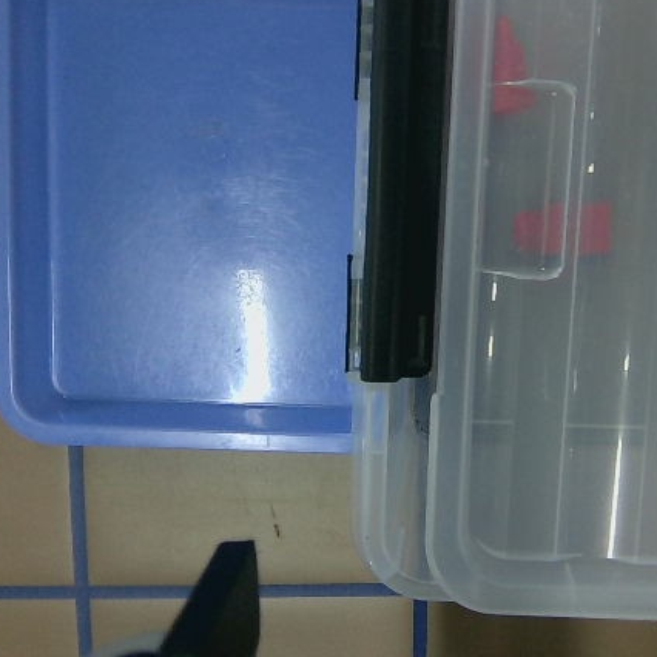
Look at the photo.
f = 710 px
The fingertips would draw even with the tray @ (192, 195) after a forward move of 31.7 centimeters.
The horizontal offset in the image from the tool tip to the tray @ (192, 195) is 16.5 centimeters left.
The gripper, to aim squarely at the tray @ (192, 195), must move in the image up.
